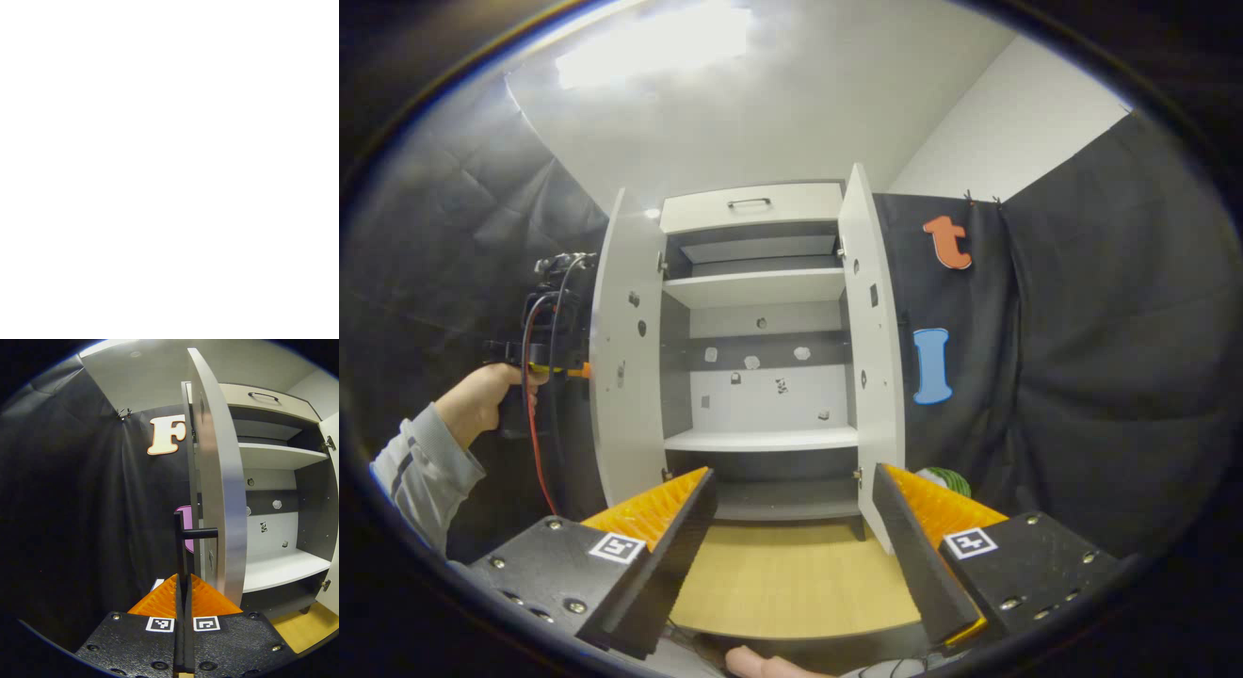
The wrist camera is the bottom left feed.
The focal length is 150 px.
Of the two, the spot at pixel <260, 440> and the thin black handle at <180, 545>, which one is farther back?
the spot at pixel <260, 440>
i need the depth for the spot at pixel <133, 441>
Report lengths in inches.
~31.8 inches
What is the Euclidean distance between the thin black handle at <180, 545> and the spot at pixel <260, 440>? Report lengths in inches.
~28.4 inches
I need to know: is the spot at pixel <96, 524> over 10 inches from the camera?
yes
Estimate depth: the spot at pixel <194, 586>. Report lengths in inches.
~4.2 inches
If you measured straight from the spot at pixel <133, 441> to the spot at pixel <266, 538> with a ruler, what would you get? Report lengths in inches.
~36.7 inches
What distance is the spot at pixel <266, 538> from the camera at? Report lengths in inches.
~22.6 inches
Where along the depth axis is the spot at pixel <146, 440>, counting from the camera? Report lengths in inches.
~31.3 inches
